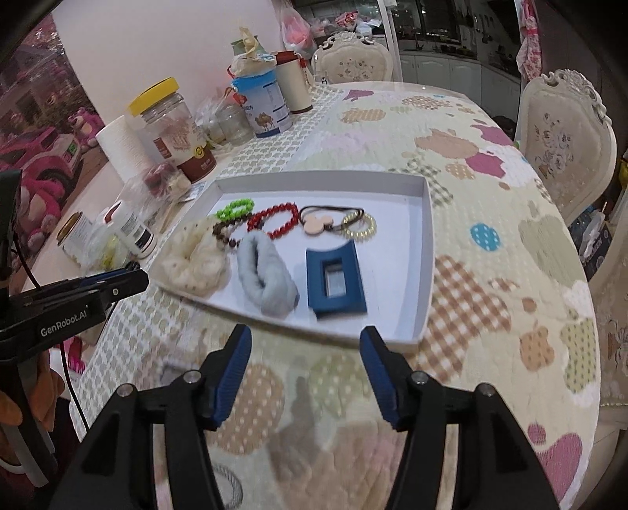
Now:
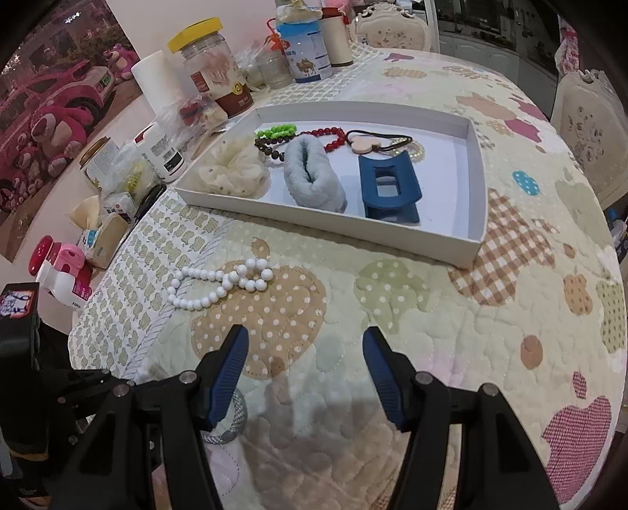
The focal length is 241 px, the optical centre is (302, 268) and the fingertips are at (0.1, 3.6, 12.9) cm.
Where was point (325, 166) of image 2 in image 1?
[273, 269]
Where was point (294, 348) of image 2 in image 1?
[262, 432]
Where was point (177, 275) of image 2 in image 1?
[160, 365]
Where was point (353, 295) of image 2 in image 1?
[307, 388]
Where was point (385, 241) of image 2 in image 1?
[332, 340]
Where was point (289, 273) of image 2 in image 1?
[252, 369]
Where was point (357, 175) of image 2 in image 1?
[304, 273]
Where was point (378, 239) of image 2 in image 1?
[326, 338]
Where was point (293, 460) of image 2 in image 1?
out of view
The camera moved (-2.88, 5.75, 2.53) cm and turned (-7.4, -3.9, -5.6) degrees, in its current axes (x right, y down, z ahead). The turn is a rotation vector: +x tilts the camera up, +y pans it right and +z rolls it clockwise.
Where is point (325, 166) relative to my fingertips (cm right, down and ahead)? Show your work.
Match in image 1: (273, 269)
Lens distortion: too large to triangulate
Estimated depth ≈ 18.9 cm
Right of the camera ≈ 1.9 cm
Down from the camera ≈ -8.6 cm
From the fingertips = (right, down, depth) − fingertips = (1.9, -8.6, 18.9) − (0.1, 3.6, 12.9) = (1.8, -12.2, 6.0) cm
Would the fingertips close on that exact spot? no
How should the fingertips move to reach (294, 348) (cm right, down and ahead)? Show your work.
Match in image 1: (262, 432)
Lens distortion: too large to triangulate
Estimated depth ≈ 16.2 cm
Right of the camera ≈ -0.6 cm
Down from the camera ≈ 5.6 cm
From the fingertips = (right, down, depth) − fingertips = (-0.6, 5.6, 16.2) − (0.1, 3.6, 12.9) = (-0.7, 2.0, 3.3) cm
Would the fingertips close on that exact spot? no
